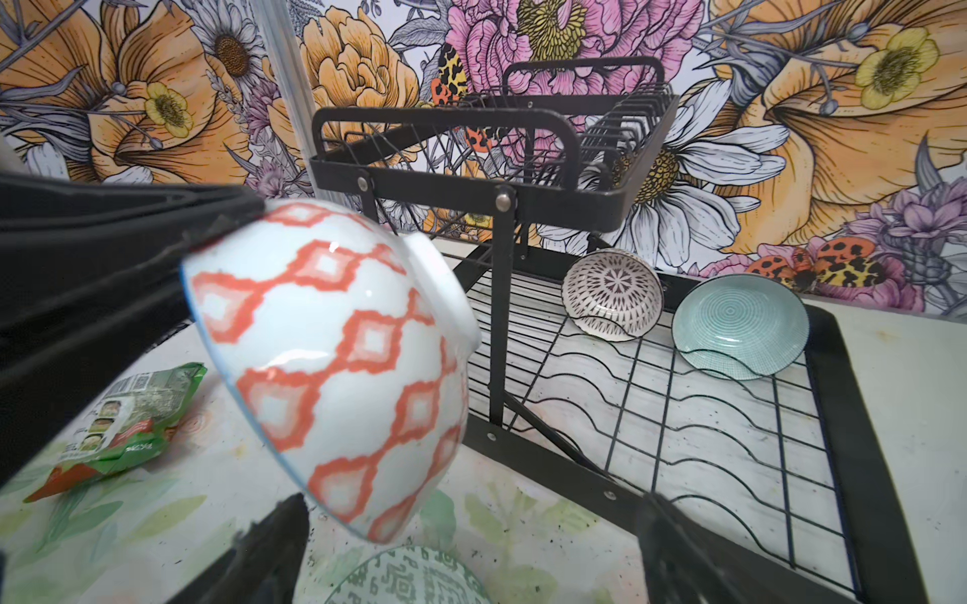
Q1. Relative to the black-white dotted bowl at pixel (612, 294), is the gripper on the right or the left in this photo?
A1. Left

Q2. Name the horizontal side of the blue bowl at pixel (740, 323), as seen in the picture, where the gripper is.
A2. Left

Q3. moving the gripper 500 millimeters forward: do the fingertips end up short of the blue bowl at pixel (740, 323)? Yes or no?
A3. No

Q4. Advancing 800 millimeters: do the gripper fingertips stop short of the black-white dotted bowl at pixel (612, 294)? Yes or no?
A4. No

